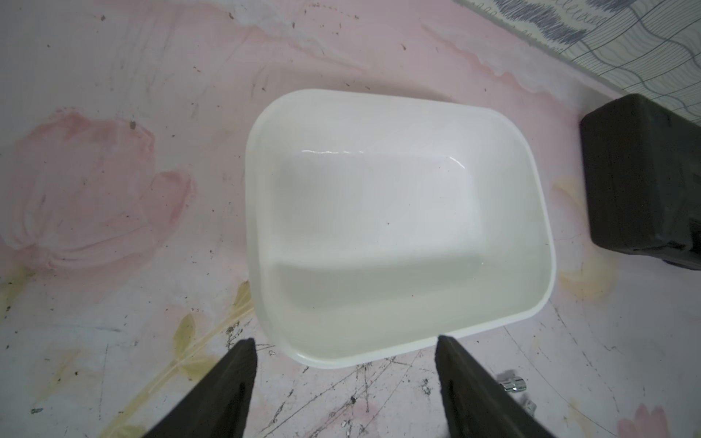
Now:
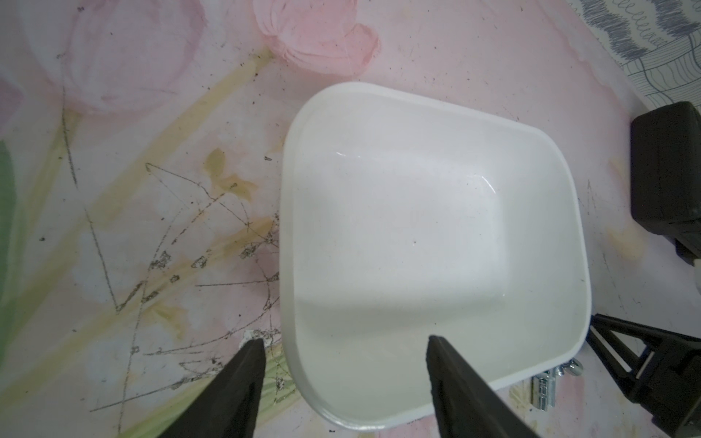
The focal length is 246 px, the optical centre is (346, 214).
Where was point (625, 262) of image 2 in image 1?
[589, 309]
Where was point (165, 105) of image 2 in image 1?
out of view
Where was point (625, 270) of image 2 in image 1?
[590, 318]
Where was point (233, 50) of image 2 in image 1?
out of view
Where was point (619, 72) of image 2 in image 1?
[557, 64]
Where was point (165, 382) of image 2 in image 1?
out of view
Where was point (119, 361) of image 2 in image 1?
out of view
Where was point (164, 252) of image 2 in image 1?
out of view
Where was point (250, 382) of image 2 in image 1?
on the gripper
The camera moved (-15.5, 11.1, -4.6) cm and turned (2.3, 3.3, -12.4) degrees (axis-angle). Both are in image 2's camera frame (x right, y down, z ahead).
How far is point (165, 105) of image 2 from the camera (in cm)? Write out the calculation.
Match in image 1: out of view, so can't triangulate
Estimated depth ≈ 15.8 cm
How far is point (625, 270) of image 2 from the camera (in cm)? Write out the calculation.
Match in image 1: (590, 318)
Lens distortion: small
With the camera's turn undone = (590, 318) rotated by (-2.3, -3.3, 12.4) degrees = (541, 372)
Disparity in y = 372 − 270 = 102 px
Pixels from centre = 372 − 214 = 158 px
Depth = (focal length × move down − pixels from centre × move ahead) / disparity = (246 × 11.1 − 158 × (-4.6)) / 102 = (2730.6 − (-726.8)) / 102 = 3457.4 / 102 = 33.9 cm
